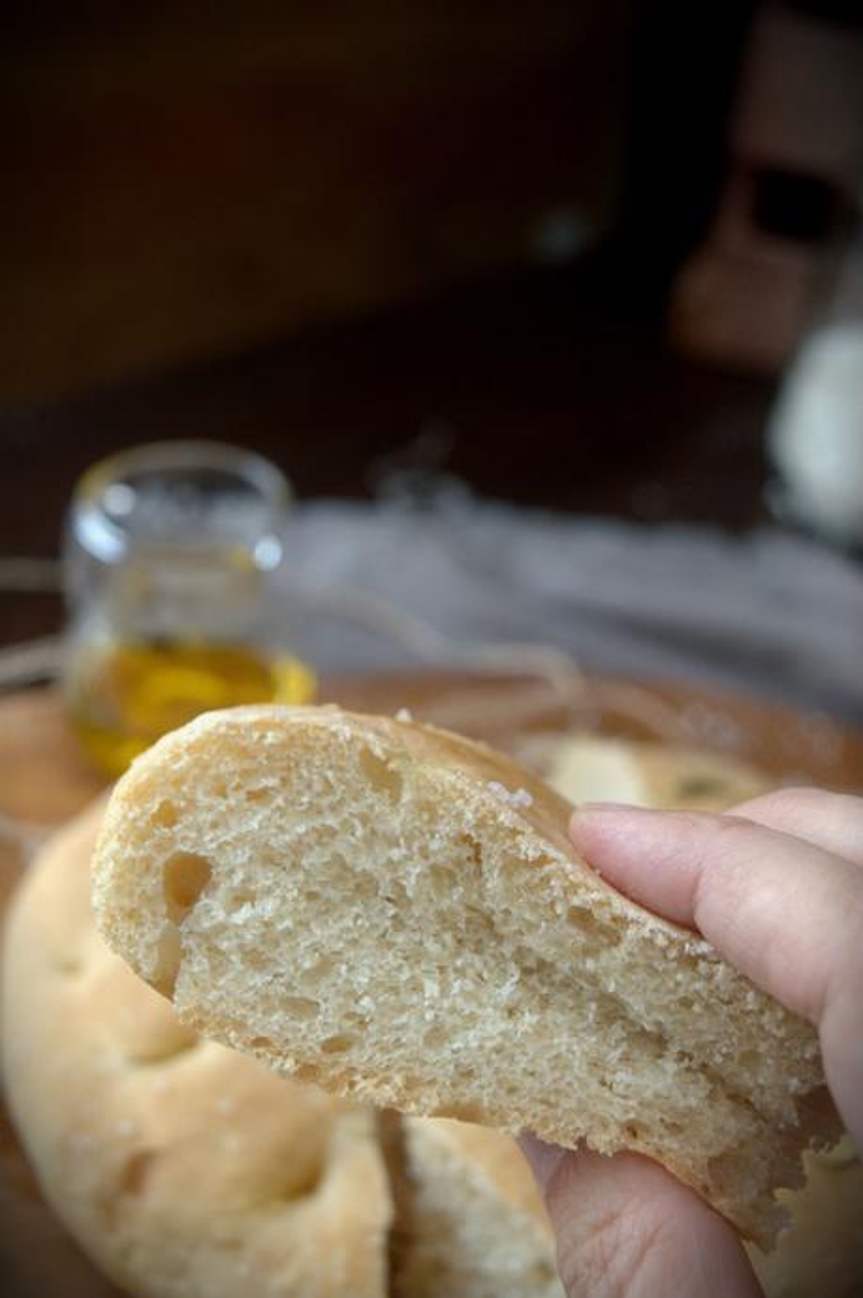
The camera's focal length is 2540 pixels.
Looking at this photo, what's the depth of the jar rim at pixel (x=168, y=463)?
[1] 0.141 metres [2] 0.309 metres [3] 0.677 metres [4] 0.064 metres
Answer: 3
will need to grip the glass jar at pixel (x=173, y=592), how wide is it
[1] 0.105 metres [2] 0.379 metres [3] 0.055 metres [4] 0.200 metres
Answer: 3
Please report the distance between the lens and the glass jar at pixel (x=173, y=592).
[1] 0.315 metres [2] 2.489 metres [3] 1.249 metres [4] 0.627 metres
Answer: 4
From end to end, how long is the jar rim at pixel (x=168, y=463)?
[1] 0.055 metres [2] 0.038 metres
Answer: 1
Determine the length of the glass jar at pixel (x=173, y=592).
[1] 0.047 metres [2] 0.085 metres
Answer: 2
